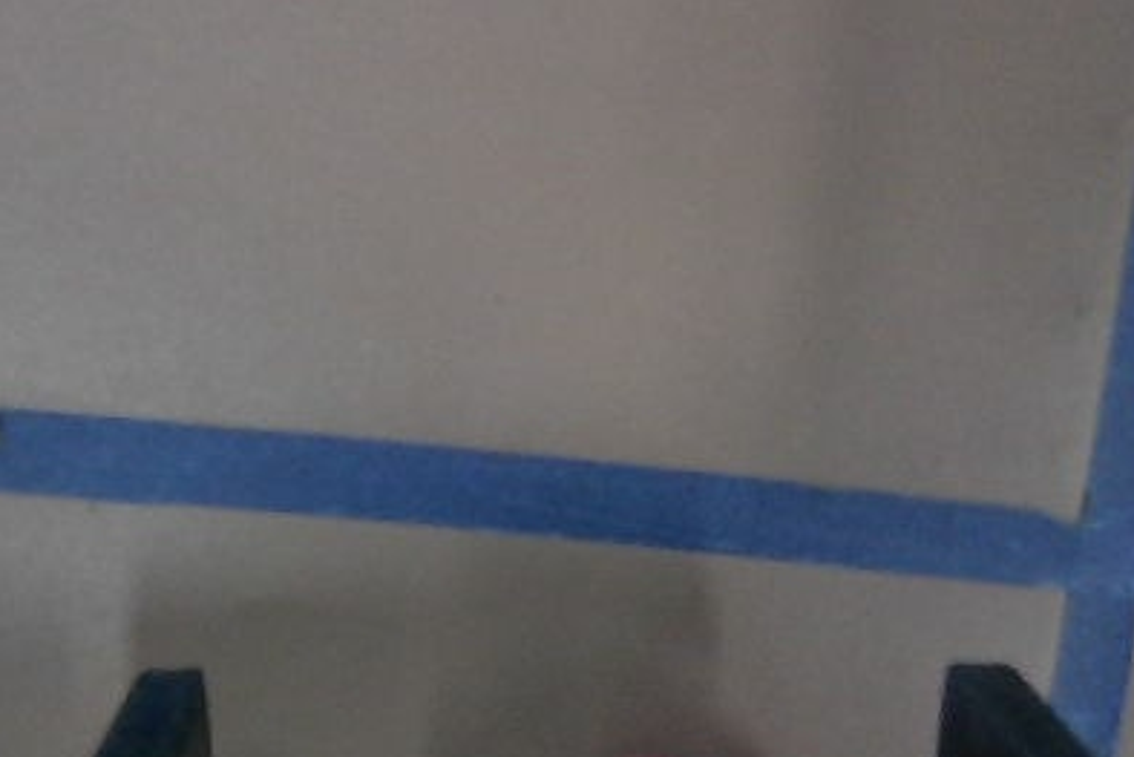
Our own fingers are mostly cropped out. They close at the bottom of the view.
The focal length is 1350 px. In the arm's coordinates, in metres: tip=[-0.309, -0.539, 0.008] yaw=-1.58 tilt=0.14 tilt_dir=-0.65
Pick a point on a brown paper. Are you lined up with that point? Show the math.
Brown paper: at (398, 64)
Spot straight below the gripper: (565, 712)
Error right in the image ≈ -0.019 m
Error up in the image ≈ 0.078 m
Image right, in the arm's axes = (cos(yaw), sin(yaw)) = (cos(-1.58), sin(-1.58)) = (-0.009, -1.000)
Image up, in the arm's axes = (-sin(yaw), cos(yaw)) = (1.000, -0.009)
Move = error right × image right + error up × image up = -0.019 × (-0.009, -1.000) + 0.078 × (1.000, -0.009) = (0.078, 0.018) m
Target = tip + move = (-0.309, -0.539) + (0.078, 0.018) = (-0.231, -0.521) m
Distance to move = √(0.078² + 0.018²) = 0.080 m
Lined up (within 0.02 m)? 0.080 ≥ 0.02, so no
